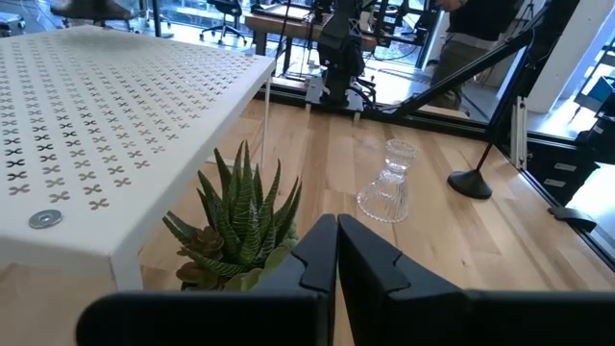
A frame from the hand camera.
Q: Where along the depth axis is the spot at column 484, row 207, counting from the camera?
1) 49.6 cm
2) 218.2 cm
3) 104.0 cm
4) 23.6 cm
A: 1
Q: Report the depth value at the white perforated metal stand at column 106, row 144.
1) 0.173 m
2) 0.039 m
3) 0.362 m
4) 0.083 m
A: 1
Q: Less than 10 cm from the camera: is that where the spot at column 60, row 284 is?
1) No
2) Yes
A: 1
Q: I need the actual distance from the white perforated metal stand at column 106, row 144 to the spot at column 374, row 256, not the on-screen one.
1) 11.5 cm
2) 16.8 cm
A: 2
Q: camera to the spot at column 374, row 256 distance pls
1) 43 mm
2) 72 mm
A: 2
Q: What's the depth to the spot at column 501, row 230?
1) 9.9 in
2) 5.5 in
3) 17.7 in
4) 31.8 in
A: 3
